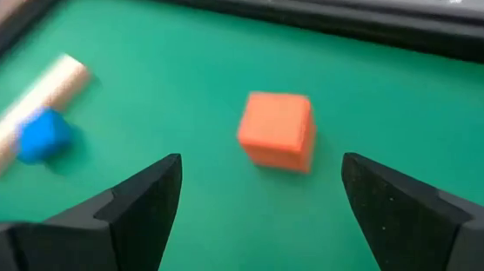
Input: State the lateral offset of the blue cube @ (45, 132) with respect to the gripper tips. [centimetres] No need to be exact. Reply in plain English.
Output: Measured left/right from the fingertips, the blue cube @ (45, 132) sits 15 centimetres to the left.
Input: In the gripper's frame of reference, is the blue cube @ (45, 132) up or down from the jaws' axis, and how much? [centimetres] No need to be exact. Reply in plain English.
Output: The gripper's vertical error to the blue cube @ (45, 132), expressed in its own frame, is 3 centimetres down.
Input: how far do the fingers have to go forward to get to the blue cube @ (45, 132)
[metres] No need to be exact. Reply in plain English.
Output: Along the gripper's pointing direction, the blue cube @ (45, 132) lies ahead of the fingertips by 0.09 metres.
